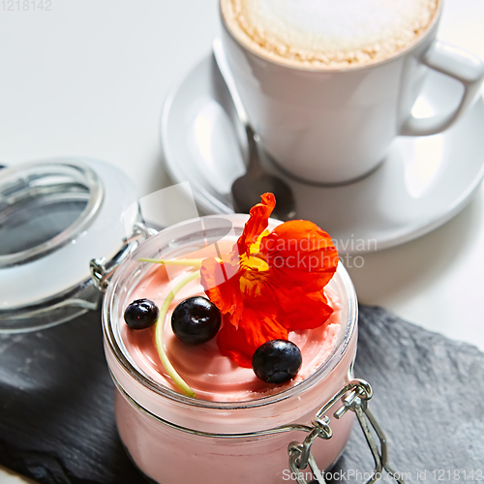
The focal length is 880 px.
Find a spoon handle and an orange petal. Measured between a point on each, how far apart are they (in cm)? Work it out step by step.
Spoon handle: at (237, 105), depth ~ 44.8 cm
Orange petal: at (300, 256), depth ~ 27.2 cm
Gap in the image plane ~ 7.6 cm
Depth gap = 44.8 - 27.2 = 17.6 cm
Straight-line distance = sqrt(gap in the image plane**2 + depth gap**2) = sqrt(7.6**2 + 17.6**2) = 19.2 cm
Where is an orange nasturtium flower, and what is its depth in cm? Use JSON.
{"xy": [269, 283], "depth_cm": 27.8}
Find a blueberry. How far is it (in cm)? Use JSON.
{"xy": [196, 320], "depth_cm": 27.7}
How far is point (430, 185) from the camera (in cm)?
40.5
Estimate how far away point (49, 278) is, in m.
0.343
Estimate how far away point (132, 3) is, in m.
0.511
